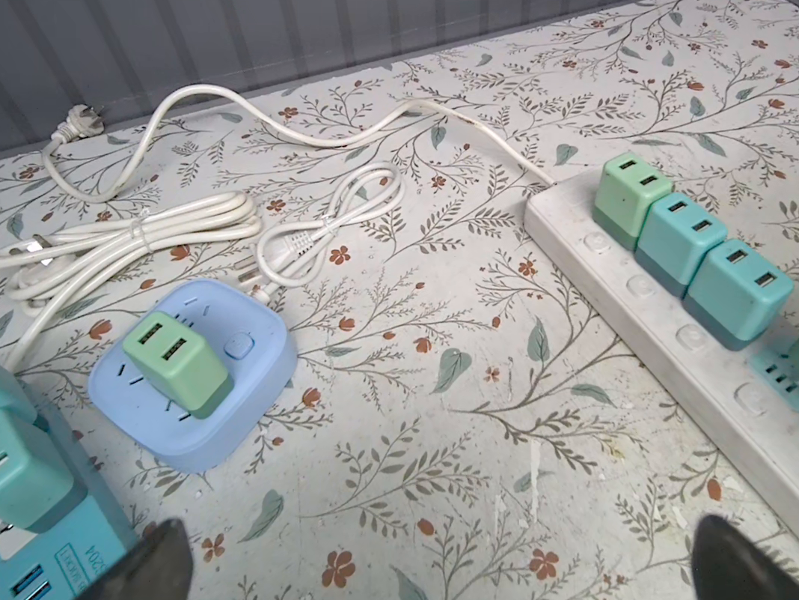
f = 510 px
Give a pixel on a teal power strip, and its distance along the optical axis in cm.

(33, 556), 23.9cm

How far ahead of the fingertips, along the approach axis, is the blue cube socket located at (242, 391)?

Still 16.7cm.

